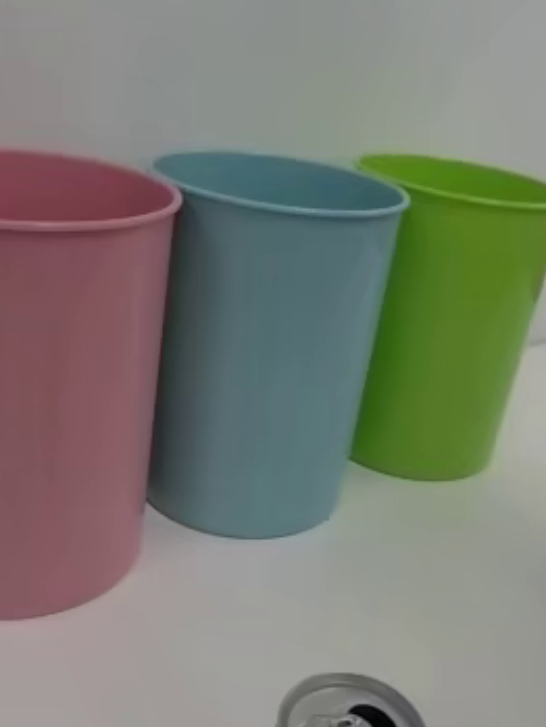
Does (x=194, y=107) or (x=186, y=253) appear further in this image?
(x=194, y=107)

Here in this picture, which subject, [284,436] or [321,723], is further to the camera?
[284,436]

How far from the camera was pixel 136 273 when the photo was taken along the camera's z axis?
15.70 inches

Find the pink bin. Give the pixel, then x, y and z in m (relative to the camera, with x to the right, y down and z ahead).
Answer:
(5, 369), at (-0.124, 0.003, 0.382)

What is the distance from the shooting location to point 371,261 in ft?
1.585

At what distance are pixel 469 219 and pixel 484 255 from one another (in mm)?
28

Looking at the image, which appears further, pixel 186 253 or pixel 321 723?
pixel 186 253

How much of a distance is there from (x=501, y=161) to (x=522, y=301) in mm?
228

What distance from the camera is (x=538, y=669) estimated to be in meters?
0.452

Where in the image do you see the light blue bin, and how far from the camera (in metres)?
(271, 336), 0.477 metres

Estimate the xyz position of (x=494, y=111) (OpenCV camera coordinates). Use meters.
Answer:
(0.198, -0.224, 0.729)

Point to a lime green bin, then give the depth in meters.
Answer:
(453, 315), 0.578 meters

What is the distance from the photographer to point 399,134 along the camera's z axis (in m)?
0.676

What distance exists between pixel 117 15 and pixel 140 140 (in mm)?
77

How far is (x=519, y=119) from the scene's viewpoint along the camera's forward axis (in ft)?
2.476

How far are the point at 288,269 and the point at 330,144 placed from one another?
0.718 feet

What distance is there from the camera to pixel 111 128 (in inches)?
21.06

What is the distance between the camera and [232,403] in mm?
495

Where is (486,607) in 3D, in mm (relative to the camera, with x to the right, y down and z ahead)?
(132, 151, 499)

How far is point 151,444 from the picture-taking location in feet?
1.602
